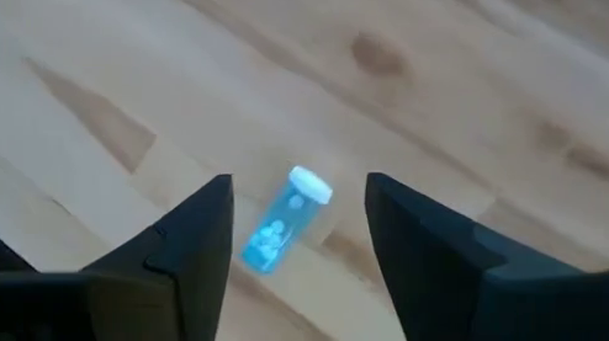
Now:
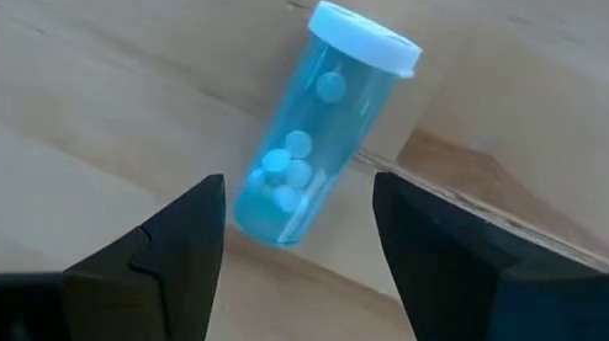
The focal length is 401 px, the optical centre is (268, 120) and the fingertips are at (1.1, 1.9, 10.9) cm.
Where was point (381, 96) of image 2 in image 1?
[314, 211]
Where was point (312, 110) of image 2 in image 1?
[286, 211]
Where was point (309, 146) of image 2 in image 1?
[282, 228]
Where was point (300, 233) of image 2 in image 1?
[271, 268]
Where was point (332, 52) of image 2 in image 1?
[295, 187]
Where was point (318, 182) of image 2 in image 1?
[283, 246]
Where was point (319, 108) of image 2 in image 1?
[289, 211]
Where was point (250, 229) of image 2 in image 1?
[249, 262]
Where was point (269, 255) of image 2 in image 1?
[255, 278]
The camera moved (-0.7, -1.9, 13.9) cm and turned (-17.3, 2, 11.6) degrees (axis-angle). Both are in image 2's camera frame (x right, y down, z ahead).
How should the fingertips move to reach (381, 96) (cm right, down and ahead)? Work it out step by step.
Same point in image 1: (314, 211)
Lens distortion: small
With the camera's turn undone = (314, 211) rotated by (17.3, -2, -11.6) degrees = (304, 80)
Disparity in x = 304 − 381 = -77 px
Pixels from centre = 304 − 268 = 36 px
Depth = (focal length × move right − pixels from centre × move ahead) ÷ disparity = (401 × (-0.7) − 36 × 13.9) ÷ (-77) = (-280.7 − 500.4) ÷ (-77) = -781.1 ÷ (-77) = 10.1 cm
Right of the camera = (x − centre x) × depth ÷ focal length = (381 − 268) × 10.1 ÷ 401 = 2.8 cm
Down from the camera = (y − centre y) × depth ÷ focal length = (96 − 120) × 10.1 ÷ 401 = -0.6 cm
Offset = (right, down, depth) − fingertips = (2.8, -0.6, 10.1) − (1.1, 1.9, 10.9) = (1.7, -2.5, -0.8) cm
Between the fingers? no
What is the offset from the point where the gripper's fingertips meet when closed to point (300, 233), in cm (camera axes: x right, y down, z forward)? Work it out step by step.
Same point in image 1: (271, 268)
Lens distortion: small
With the camera's turn undone = (271, 268) rotated by (17.3, -2, -11.6) degrees = (273, 139)
Disparity in y = 139 − 233 = -94 px
Pixels from centre = 139 − 120 = 19 px
Depth = (focal length × move down − pixels from centre × move ahead) ÷ disparity = (401 × (-1.9) − 19 × 13.9) ÷ (-94) = (-761.9 − 264.1) ÷ (-94) = -1026 ÷ (-94) = 10.9 cm
Right of the camera = (x − centre x) × depth ÷ focal length = (300 − 268) × 10.9 ÷ 401 = 0.9 cm
Down from the camera = (y − centre y) × depth ÷ focal length = (233 − 120) × 10.9 ÷ 401 = 3.1 cm
Offset = (right, down, depth) − fingertips = (0.9, 3.1, 10.9) − (1.1, 1.9, 10.9) = (-0.2, 1.2, 0.0) cm
Between the fingers? maybe
